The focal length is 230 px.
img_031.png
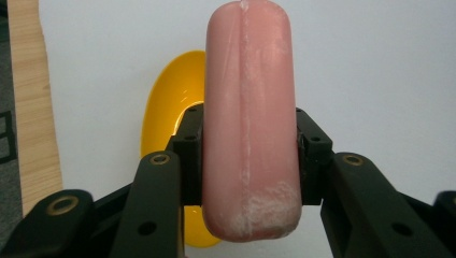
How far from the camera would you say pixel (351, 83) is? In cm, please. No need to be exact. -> 23 centimetres
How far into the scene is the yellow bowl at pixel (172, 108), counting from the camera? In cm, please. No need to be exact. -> 17 centimetres
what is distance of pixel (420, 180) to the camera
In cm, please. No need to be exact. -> 20 centimetres
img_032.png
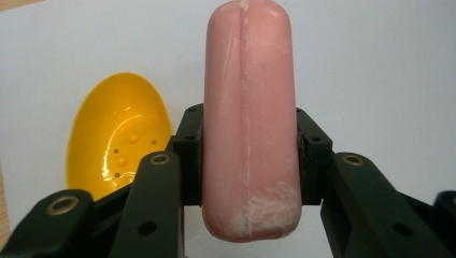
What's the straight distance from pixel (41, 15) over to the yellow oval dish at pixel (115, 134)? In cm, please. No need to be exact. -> 21 centimetres
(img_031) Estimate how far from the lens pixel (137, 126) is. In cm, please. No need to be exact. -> 20 centimetres
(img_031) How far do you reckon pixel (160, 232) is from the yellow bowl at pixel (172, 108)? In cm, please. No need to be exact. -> 13 centimetres
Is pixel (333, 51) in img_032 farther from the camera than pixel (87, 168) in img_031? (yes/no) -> yes
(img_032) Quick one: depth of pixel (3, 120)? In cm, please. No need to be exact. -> 22 centimetres
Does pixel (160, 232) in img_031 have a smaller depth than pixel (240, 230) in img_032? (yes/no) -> yes
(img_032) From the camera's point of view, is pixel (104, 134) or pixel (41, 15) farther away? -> pixel (41, 15)
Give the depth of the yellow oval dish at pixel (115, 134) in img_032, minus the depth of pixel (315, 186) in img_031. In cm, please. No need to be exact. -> 11 centimetres
